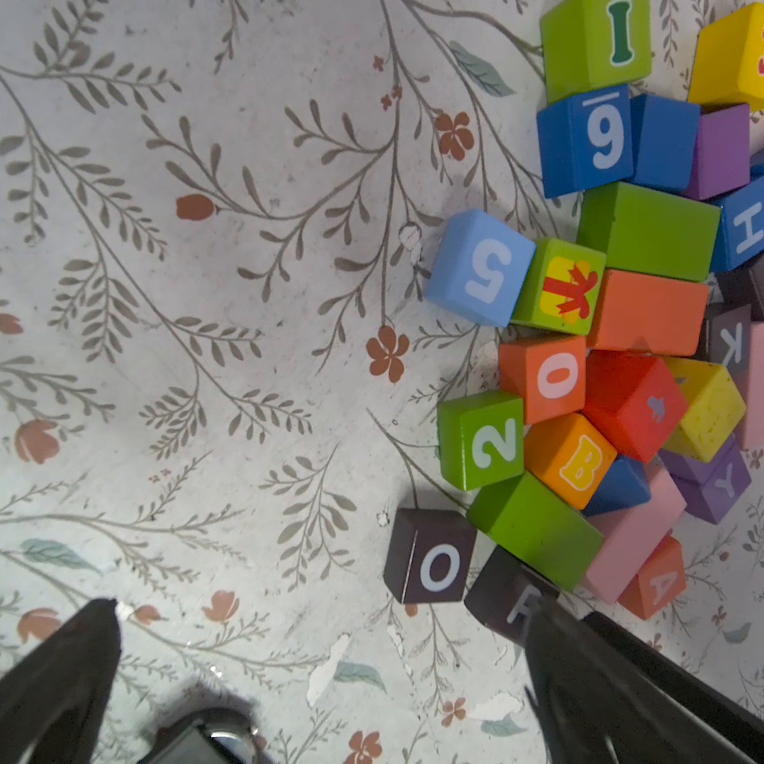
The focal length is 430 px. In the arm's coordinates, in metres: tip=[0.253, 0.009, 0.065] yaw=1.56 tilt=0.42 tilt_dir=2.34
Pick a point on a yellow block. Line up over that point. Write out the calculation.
Yellow block: at (745, 46)
Going straight down, the gripper lands at: (280, 499)
Error right in the image ~ 0.180 m
Error up in the image ~ 0.155 m
Image right, in the arm's axes = (cos(yaw), sin(yaw)) = (cos(1.56), sin(1.56)) = (0.011, 1.000)
Image up, in the arm's axes = (-sin(yaw), cos(yaw)) = (-1.000, 0.011)
Move = error right * image right + error up * image up = 0.180 * (0.011, 1.000) + 0.155 * (-1.000, 0.011) = (-0.153, 0.182) m
Target = tip + move = (0.253, 0.009) + (-0.153, 0.182) = (0.100, 0.191) m
Distance to move = sqrt((-0.153)**2 + 0.182**2) = 0.238 m
Lined up to begin with (within 0.02 m)? 0.238 >= 0.02, so no
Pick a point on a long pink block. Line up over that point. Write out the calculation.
Long pink block: at (635, 529)
Going straight down, the gripper lands at: (280, 499)
Error right in the image ~ 0.161 m
Error up in the image ~ -0.031 m
Image right, in the arm's axes = (cos(yaw), sin(yaw)) = (cos(1.56), sin(1.56)) = (0.011, 1.000)
Image up, in the arm's axes = (-sin(yaw), cos(yaw)) = (-1.000, 0.011)
Move = error right * image right + error up * image up = 0.161 * (0.011, 1.000) + (-0.031) * (-1.000, 0.011) = (0.033, 0.161) m
Target = tip + move = (0.253, 0.009) + (0.033, 0.161) = (0.286, 0.170) m
Distance to move = sqrt(0.033**2 + 0.161**2) = 0.164 m
Lined up to begin with (within 0.02 m)? 0.164 >= 0.02, so no
